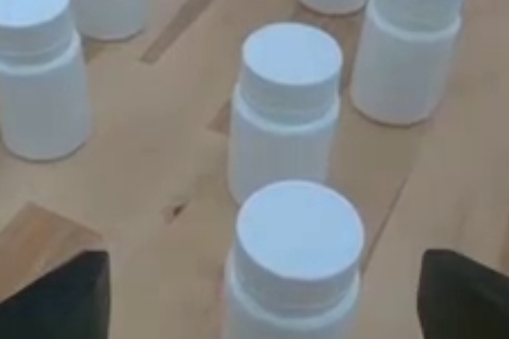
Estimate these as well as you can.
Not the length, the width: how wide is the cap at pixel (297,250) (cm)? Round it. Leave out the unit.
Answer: 3
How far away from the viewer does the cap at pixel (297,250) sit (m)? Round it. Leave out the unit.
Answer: 0.20
